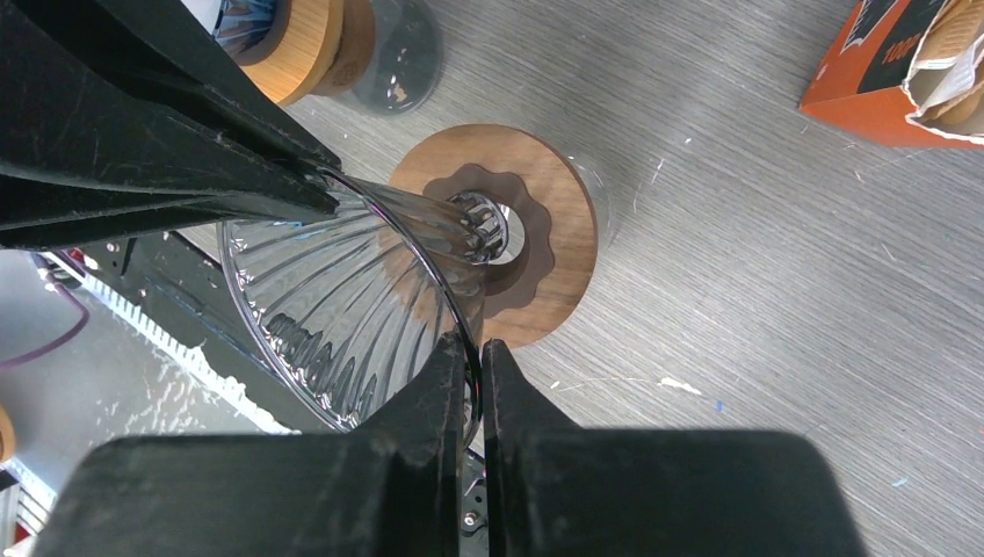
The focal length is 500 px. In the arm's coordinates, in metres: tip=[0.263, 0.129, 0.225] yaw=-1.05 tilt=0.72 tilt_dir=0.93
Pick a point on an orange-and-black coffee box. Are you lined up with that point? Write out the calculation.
Orange-and-black coffee box: pixel (896, 87)
Going straight down, the gripper lands at: (534, 291)
Gap right in the picture ≈ 0.123 m
Gap up in the picture ≈ 0.078 m
Picture right, in the arm's axes = (cos(yaw), sin(yaw)) = (cos(-1.05), sin(-1.05)) = (0.498, -0.867)
Picture up, in the arm's axes = (-sin(yaw), cos(yaw)) = (0.867, 0.498)
Move = gap right × picture right + gap up × picture up = 0.123 × (0.498, -0.867) + 0.078 × (0.867, 0.498) = (0.129, -0.068) m
Target = tip + move = (0.263, 0.129) + (0.129, -0.068) = (0.392, 0.061) m
Length of the move = √(0.129² + (-0.068)²) = 0.146 m
Lined up (within 0.02 m)? 0.146 ≥ 0.02, so no
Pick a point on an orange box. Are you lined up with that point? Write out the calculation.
Orange box: pixel (859, 93)
Going straight down, the gripper lands at: (534, 291)
Gap right in the picture ≈ 0.122 m
Gap up in the picture ≈ 0.081 m
Picture right, in the arm's axes = (cos(yaw), sin(yaw)) = (cos(-1.05), sin(-1.05)) = (0.498, -0.867)
Picture up, in the arm's axes = (-sin(yaw), cos(yaw)) = (0.867, 0.498)
Move = gap right × picture right + gap up × picture up = 0.122 × (0.498, -0.867) + 0.081 × (0.867, 0.498) = (0.131, -0.065) m
Target = tip + move = (0.263, 0.129) + (0.131, -0.065) = (0.394, 0.064) m
Length of the move = √(0.131² + (-0.065)²) = 0.146 m
Lined up (within 0.02 m)? 0.146 ≥ 0.02, so no
